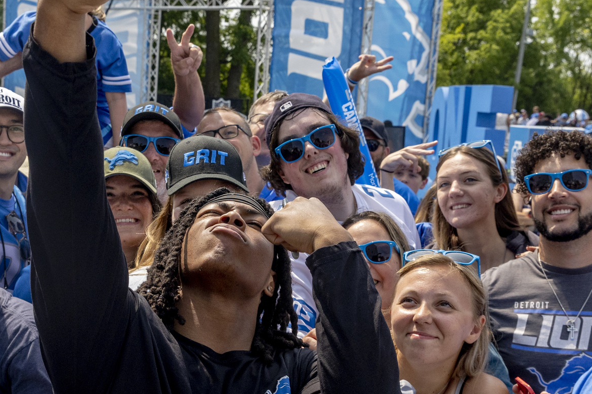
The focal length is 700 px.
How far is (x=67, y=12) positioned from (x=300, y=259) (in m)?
1.86

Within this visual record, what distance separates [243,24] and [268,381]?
27117 millimetres

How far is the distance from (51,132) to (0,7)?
29322mm

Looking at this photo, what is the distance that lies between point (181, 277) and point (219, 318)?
0.16 metres

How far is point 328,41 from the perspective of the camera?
440 inches

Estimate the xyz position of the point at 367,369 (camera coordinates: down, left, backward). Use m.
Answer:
(0.36, -0.15, -1.47)

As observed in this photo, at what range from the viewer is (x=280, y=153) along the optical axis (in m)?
3.38

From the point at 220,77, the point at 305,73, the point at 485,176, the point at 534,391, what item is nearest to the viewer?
the point at 534,391

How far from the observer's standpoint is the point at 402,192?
506 cm

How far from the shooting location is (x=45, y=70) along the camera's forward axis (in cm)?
124

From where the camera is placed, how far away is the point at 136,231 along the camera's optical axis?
126 inches

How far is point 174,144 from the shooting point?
389cm

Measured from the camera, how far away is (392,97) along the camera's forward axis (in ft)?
36.8

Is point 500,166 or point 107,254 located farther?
point 500,166

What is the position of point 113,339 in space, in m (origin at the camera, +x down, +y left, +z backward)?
(0.29, 0.37, -1.47)

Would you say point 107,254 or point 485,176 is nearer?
point 107,254

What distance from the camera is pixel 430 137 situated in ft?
37.4

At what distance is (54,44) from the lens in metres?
1.25

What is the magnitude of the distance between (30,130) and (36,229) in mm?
187

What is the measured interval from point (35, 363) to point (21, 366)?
5 centimetres

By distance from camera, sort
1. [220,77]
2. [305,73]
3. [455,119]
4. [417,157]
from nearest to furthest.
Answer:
[417,157] → [455,119] → [305,73] → [220,77]

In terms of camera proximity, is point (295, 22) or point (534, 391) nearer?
point (534, 391)

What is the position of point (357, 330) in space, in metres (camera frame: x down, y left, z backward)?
(0.28, -0.13, -1.48)
